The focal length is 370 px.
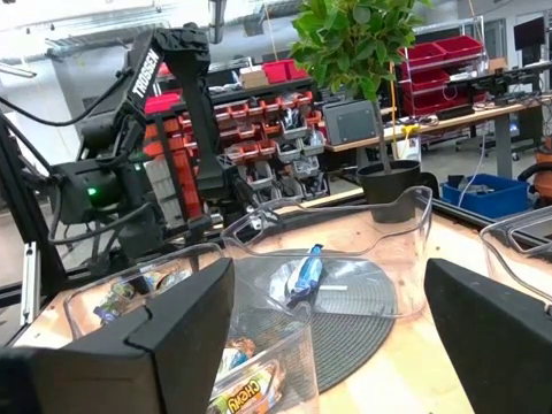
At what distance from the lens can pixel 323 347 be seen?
1.276 ft

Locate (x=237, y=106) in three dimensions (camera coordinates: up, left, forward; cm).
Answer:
(64.0, 24.3, 238.2)

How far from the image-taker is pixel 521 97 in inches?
116.71

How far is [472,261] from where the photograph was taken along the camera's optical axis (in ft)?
1.604

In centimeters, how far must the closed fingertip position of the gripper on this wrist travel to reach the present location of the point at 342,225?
65.2

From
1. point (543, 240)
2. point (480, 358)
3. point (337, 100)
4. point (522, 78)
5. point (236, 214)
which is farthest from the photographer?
point (522, 78)

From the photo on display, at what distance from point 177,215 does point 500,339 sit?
3.003 meters

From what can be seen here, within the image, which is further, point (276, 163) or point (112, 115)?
point (276, 163)

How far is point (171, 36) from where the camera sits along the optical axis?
0.630 meters

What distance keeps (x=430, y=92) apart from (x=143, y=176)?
4.960 metres

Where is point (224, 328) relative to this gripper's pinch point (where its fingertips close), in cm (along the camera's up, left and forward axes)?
(-1.2, 2.9, -1.3)

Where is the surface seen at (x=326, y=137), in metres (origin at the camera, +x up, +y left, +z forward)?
(0.462, -0.334, 2.461)

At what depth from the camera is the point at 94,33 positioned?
189.24 inches

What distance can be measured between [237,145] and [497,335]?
2.400m

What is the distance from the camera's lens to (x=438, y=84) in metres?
4.742

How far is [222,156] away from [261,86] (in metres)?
1.697

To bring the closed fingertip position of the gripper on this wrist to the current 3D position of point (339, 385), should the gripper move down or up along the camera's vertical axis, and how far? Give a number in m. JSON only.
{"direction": "down", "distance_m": 0.145}

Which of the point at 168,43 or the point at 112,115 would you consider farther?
the point at 168,43

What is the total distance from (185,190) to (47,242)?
2.107m

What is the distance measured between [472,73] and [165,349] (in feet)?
18.291

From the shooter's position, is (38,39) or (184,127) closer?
(184,127)

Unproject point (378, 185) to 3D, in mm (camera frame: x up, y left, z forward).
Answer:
(39, -187, 666)

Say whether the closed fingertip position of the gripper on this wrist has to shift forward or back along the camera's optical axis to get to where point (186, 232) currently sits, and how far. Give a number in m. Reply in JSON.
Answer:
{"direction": "forward", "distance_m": 0.452}

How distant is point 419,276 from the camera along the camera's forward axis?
483 millimetres

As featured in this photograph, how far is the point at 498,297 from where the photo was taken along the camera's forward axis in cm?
7.5

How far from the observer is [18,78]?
4.794 m

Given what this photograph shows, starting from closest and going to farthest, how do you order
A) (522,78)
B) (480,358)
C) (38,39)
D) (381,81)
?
(480,358), (381,81), (522,78), (38,39)
